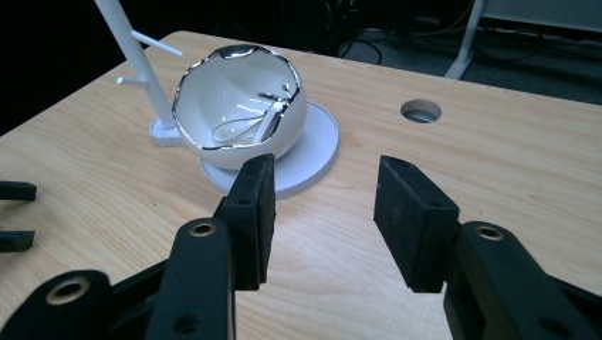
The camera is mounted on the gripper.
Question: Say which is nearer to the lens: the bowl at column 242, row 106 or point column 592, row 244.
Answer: Point column 592, row 244.

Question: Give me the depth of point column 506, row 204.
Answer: ~28.9 cm.

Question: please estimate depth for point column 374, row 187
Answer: ~32.1 cm.

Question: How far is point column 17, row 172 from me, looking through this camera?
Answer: ~41.0 cm.

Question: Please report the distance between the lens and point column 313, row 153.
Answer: ~34.3 cm.

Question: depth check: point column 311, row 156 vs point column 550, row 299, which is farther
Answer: Point column 311, row 156.

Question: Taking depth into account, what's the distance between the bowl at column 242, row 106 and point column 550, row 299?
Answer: ~34.3 cm.

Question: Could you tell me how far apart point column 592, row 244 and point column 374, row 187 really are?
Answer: ~18.5 cm.

